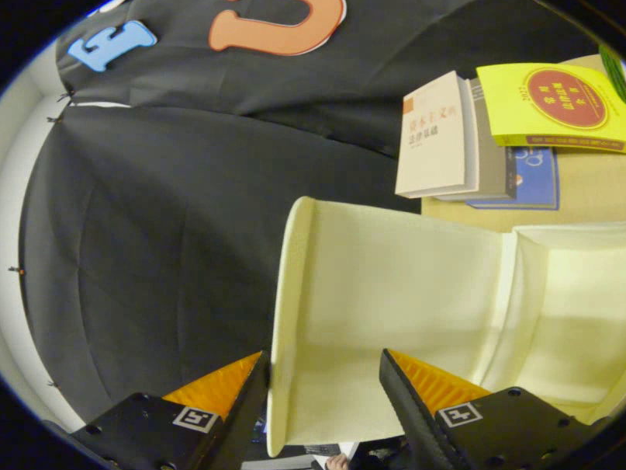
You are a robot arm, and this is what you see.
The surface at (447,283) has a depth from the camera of 154 mm.
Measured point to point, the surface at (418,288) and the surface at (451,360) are 85 mm apart.
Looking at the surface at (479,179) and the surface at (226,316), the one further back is the surface at (226,316).
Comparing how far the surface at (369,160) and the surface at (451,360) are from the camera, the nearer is the surface at (451,360).
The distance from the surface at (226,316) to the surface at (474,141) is 837 mm.
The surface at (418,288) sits 150 mm from the camera.
